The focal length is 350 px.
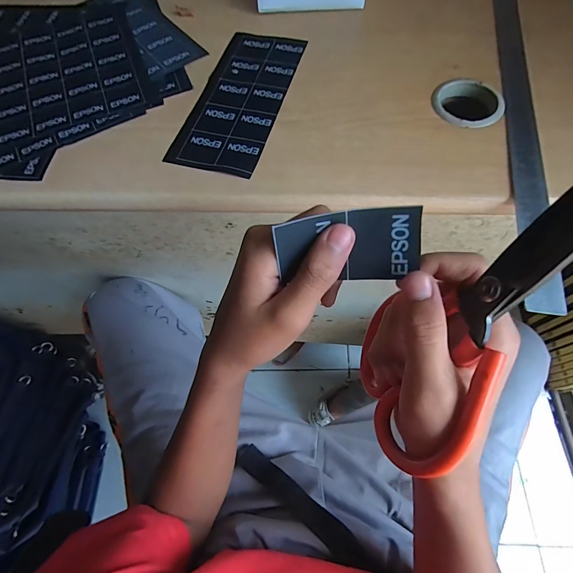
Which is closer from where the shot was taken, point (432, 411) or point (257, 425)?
point (432, 411)

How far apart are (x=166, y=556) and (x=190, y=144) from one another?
0.365 meters

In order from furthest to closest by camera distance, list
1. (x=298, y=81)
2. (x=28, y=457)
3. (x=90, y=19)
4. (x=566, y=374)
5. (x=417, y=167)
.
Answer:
(x=566, y=374), (x=28, y=457), (x=90, y=19), (x=298, y=81), (x=417, y=167)

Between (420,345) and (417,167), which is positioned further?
(417,167)

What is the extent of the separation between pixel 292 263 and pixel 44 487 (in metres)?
0.902

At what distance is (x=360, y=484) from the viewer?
394 mm

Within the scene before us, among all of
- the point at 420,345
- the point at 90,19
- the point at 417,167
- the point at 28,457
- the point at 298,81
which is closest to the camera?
the point at 420,345

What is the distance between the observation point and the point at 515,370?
1.625ft

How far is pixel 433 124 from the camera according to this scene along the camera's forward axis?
1.127 ft

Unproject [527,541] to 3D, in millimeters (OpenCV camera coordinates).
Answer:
(560, 591, 804)

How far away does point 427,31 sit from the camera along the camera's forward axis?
15.73 inches

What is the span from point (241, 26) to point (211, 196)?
0.822 feet

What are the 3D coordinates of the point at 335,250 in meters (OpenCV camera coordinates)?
(0.026, -0.019, 0.182)

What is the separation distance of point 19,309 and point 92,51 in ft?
1.919

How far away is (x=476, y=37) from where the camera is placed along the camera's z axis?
390mm

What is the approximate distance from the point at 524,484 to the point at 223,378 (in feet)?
3.186

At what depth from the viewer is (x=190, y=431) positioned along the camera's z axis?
0.920 ft

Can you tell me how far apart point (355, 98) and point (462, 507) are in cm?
36.1

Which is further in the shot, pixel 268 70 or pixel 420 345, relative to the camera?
pixel 268 70

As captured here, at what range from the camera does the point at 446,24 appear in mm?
402

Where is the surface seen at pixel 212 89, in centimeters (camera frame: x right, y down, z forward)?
(-8.1, -21.6, 37.9)

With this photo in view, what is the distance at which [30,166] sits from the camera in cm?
34.7

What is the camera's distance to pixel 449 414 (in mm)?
168
